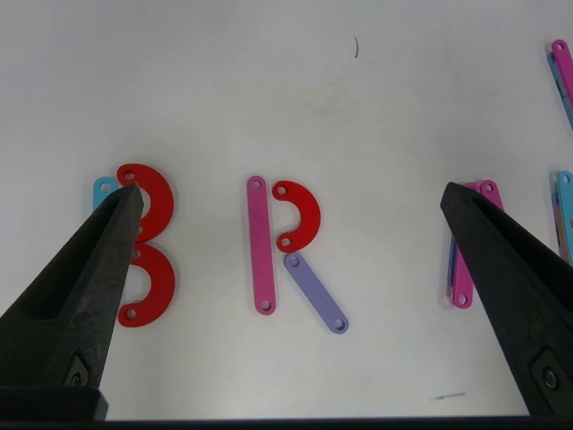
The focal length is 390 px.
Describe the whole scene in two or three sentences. Colorful flat strips and curved pieces with holes at their ends lie on a white surface, seen between two dark gripper fingers. Some of the pieces are arranged to form the letters B and R. More strips are gathered in small piles on the right side.
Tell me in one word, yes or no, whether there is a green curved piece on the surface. No
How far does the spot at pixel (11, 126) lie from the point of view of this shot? 33.3 centimeters
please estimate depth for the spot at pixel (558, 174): 44.6 centimeters
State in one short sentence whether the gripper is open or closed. The gripper is open.
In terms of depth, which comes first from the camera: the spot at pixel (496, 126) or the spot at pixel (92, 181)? the spot at pixel (92, 181)
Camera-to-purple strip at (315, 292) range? 36.1 centimeters
